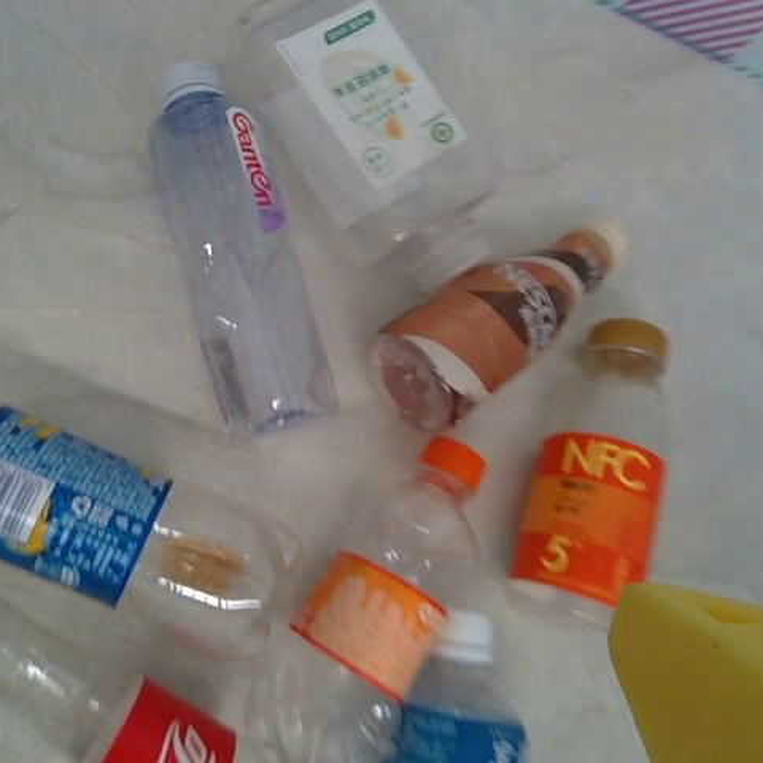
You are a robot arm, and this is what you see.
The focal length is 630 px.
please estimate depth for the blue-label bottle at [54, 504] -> 0.231m
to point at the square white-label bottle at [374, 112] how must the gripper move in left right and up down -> 0.039m to the right and 0.058m up
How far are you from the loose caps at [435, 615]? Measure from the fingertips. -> loose caps not visible
